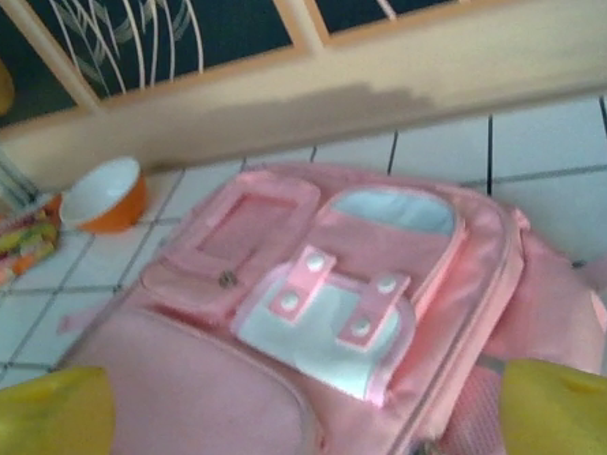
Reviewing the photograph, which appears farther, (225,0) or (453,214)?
(225,0)

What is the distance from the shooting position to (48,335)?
1.959 feet

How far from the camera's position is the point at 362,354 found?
0.317m

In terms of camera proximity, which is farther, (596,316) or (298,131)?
(298,131)

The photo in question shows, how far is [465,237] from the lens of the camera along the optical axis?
0.369 meters

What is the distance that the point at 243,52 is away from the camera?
2.019ft

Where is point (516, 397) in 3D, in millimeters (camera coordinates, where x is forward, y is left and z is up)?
(89, -34, -27)

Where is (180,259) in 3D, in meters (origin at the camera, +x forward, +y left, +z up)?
(0.467, 0.106, -0.027)

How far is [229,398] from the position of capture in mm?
326

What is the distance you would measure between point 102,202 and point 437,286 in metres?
0.510

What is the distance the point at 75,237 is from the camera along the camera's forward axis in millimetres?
723

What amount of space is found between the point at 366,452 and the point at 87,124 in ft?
2.128

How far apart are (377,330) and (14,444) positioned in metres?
0.271

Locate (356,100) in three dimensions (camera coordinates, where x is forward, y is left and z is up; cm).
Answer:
(61.9, -6.1, 14.8)

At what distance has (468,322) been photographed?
0.330 m

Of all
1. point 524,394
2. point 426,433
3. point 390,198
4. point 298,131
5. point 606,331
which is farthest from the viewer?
point 298,131

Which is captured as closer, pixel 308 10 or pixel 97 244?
pixel 308 10

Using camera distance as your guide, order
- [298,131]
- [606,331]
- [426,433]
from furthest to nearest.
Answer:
[298,131] > [606,331] > [426,433]

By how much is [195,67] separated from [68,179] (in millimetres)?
356

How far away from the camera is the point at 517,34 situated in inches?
20.37

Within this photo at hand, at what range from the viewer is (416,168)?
1.778 feet

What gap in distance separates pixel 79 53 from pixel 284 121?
0.928ft
